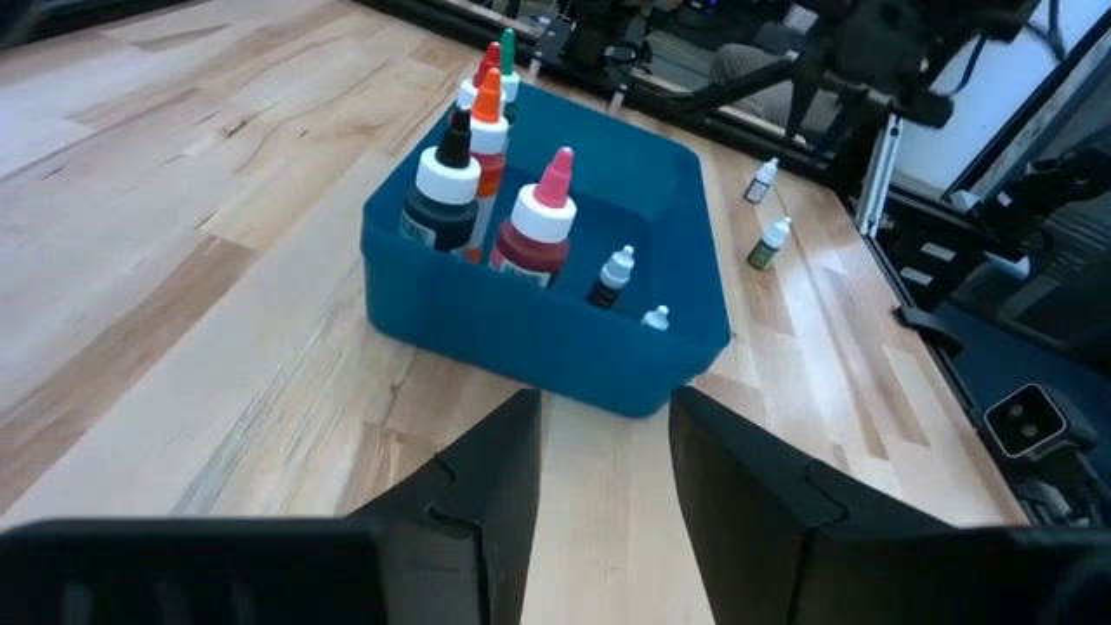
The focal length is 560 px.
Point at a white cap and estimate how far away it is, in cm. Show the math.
Position in the image: (445, 183)
Endpoints: (418, 170), (479, 186)
Size in pixels = sqrt((479 - 418)**2 + (186 - 170)**2) = 63 px
True size ~ 2.7 cm
Distance from the camera = focal length * true size / size in pixels = 560 * 2.7 / 63 = 24.0 cm
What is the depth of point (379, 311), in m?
0.286
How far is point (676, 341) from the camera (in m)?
0.268
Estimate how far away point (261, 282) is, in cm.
29.5
